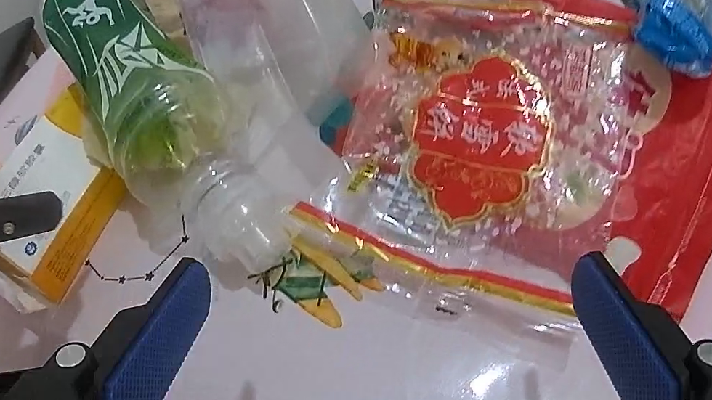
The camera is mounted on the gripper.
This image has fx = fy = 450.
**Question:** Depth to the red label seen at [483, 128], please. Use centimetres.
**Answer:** Approx. 20.0 centimetres.

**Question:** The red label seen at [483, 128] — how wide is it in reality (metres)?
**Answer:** Approx. 0.070 metres.

